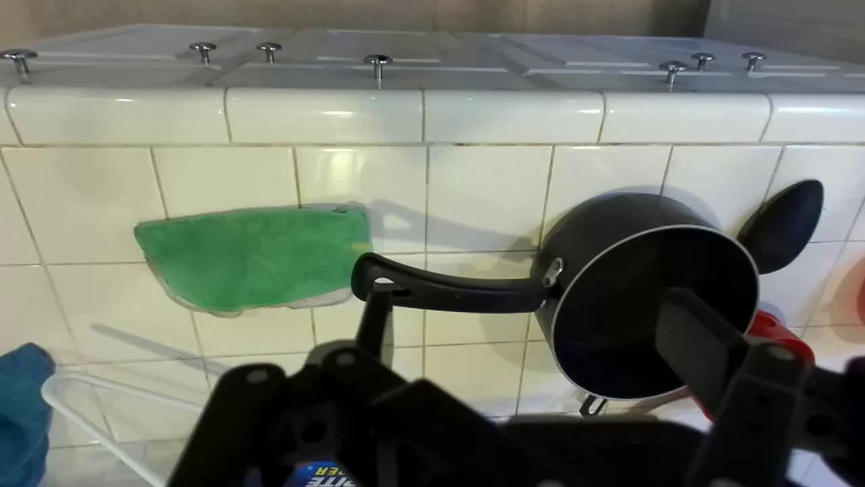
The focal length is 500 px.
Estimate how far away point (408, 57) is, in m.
0.494
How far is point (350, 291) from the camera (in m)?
0.481
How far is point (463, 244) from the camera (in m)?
0.472
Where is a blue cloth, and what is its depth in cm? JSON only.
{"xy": [25, 364], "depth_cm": 47.6}
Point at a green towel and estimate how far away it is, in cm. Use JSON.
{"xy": [241, 259], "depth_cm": 44.3}
